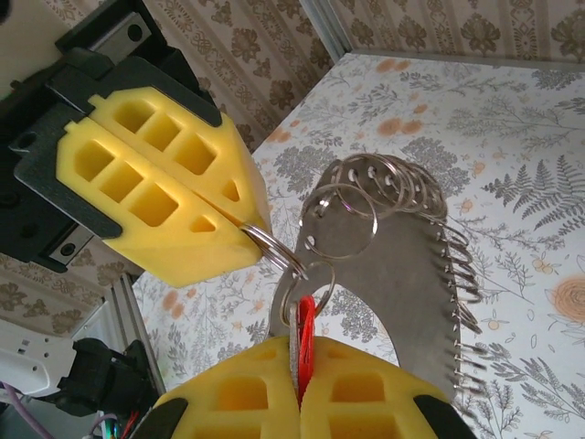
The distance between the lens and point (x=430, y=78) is sixty centimetres.
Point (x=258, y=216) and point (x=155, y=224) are three centimetres apart.
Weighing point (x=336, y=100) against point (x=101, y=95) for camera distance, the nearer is point (x=101, y=95).
